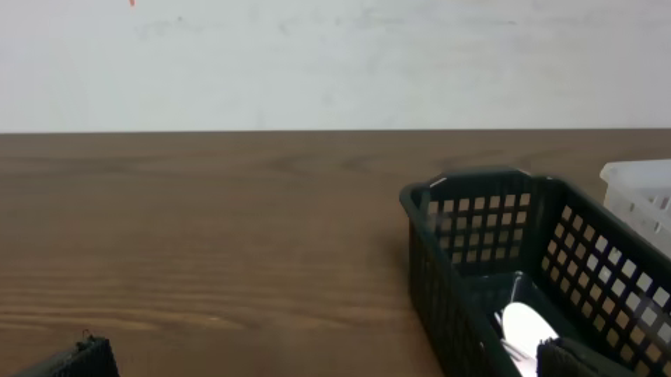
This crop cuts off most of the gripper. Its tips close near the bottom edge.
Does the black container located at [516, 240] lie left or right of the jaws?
right
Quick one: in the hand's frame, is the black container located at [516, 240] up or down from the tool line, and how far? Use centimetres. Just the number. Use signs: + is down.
10.9
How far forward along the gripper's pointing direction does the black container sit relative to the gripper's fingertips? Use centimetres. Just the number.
23.2
